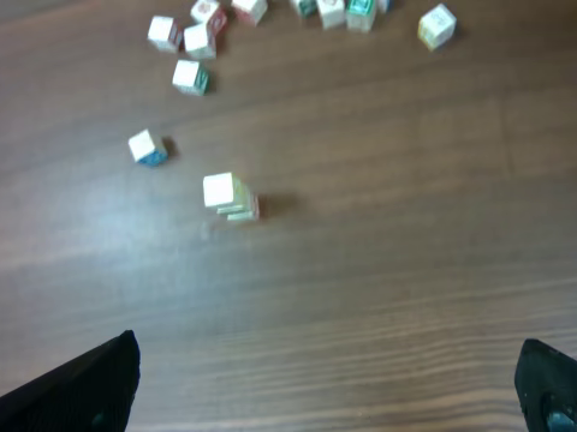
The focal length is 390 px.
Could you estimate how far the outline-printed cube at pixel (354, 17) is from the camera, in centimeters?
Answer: 48.4 centimeters
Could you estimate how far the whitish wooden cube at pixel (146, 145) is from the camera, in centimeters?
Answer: 48.5 centimeters
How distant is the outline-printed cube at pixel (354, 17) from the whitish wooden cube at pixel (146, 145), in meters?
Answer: 0.305 meters
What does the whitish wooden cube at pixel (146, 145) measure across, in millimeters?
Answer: 38 millimeters
